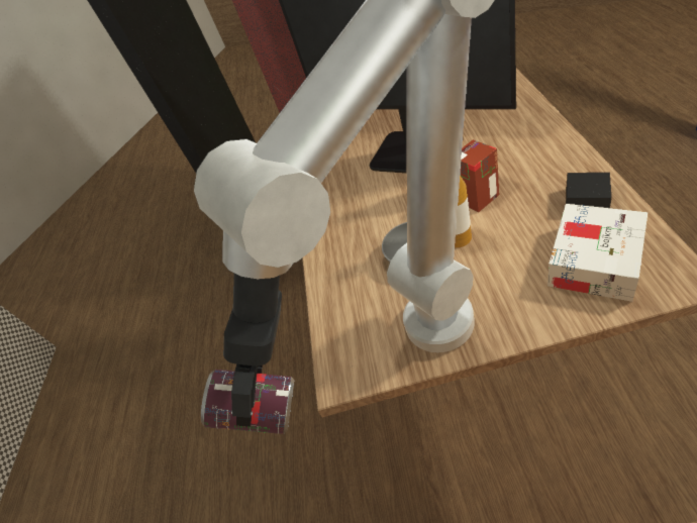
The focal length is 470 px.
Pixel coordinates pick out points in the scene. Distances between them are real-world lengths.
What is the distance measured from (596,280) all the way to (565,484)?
0.838 m

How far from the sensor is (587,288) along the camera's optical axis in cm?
80.9

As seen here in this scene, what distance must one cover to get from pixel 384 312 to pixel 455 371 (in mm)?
187

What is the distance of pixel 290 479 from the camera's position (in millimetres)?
1560

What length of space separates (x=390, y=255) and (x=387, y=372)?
0.867ft

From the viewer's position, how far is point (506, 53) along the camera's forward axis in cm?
93.4

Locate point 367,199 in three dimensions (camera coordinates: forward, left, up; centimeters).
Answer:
(116.2, -4.7, 15.4)

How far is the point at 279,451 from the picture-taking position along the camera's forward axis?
1.635 meters

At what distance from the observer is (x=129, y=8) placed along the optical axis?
56.90 inches

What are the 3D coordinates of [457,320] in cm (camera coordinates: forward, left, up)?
(81.5, -19.1, -10.4)

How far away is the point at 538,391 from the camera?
59.94 inches

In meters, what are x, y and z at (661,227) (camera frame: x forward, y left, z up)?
(0.869, -0.596, 0.064)

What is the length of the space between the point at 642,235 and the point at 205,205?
28.62 inches

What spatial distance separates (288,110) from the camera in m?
0.456

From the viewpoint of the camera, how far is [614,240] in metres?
0.801

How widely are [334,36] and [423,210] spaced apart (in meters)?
0.629

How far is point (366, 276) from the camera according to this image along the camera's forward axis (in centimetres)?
99.1

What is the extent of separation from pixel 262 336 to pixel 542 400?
127.7 cm
